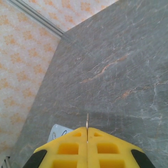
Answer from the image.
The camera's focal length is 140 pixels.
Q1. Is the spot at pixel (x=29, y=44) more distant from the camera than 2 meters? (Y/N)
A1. N

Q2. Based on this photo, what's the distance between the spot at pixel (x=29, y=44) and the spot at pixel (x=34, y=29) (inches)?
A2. 3.7 inches

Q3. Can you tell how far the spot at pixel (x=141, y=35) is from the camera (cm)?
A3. 32.0 centimeters

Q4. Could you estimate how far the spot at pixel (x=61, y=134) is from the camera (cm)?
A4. 26.9 centimeters

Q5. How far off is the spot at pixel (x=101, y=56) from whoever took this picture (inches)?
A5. 16.2 inches

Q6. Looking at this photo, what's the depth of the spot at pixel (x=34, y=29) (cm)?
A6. 75.9 centimeters

